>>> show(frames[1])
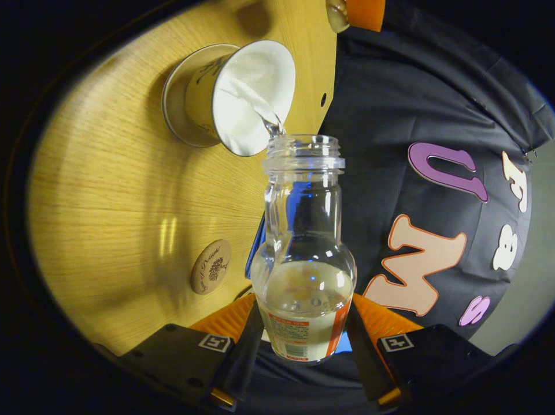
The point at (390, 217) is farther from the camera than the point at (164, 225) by 34cm.
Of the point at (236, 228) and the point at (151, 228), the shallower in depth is the point at (151, 228).
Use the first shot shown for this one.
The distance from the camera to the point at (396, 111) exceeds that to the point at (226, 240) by 18cm.
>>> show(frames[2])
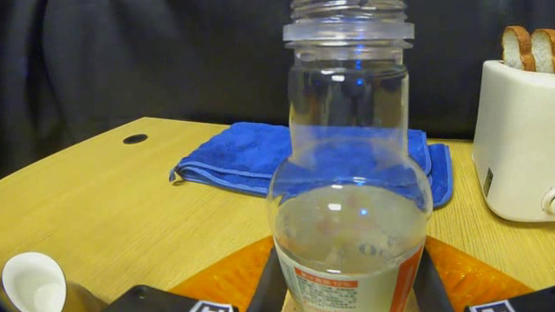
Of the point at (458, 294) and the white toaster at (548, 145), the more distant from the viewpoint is the white toaster at (548, 145).
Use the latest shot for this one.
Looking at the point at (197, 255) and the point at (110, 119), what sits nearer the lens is the point at (197, 255).
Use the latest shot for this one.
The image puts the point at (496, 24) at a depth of 28cm.
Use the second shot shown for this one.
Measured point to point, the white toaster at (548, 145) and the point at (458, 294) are 18cm apart.
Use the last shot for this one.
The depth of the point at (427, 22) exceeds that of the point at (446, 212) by 7cm.
